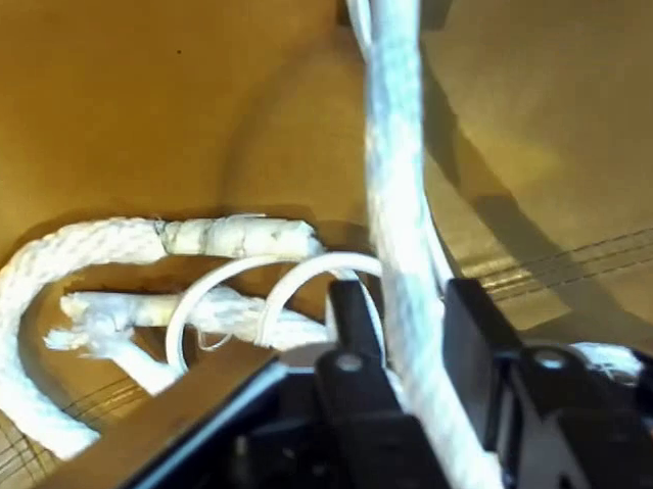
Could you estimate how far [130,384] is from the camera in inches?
13.12

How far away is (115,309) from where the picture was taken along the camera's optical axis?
1.021 ft

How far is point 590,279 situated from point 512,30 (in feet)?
0.324

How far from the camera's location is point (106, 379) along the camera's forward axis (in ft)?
1.094

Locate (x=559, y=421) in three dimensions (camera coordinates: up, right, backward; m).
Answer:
(-0.024, 0.032, -0.104)

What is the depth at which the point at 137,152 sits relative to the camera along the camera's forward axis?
0.283 meters

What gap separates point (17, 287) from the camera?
0.303 metres

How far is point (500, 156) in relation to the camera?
27.2cm

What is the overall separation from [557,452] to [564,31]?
185mm

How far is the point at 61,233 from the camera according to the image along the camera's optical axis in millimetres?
299

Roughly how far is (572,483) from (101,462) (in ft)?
0.202

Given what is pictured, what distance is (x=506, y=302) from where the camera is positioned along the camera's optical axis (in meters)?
0.296

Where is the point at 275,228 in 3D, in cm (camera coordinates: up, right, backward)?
(0.6, -2.0, -28.9)

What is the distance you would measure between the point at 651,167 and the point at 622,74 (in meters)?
0.036

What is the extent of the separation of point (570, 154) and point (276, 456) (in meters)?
0.189

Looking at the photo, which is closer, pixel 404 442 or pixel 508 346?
pixel 404 442

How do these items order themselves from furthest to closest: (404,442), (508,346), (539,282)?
(539,282) > (508,346) > (404,442)

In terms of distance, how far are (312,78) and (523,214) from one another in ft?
0.302

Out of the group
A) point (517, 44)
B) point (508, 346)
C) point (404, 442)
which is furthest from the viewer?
point (517, 44)

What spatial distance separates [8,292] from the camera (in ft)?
0.995

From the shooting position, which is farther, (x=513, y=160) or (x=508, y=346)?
(x=513, y=160)

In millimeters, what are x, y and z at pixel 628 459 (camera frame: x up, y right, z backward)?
(-27, 37, -94)

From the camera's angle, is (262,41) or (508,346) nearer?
(508,346)
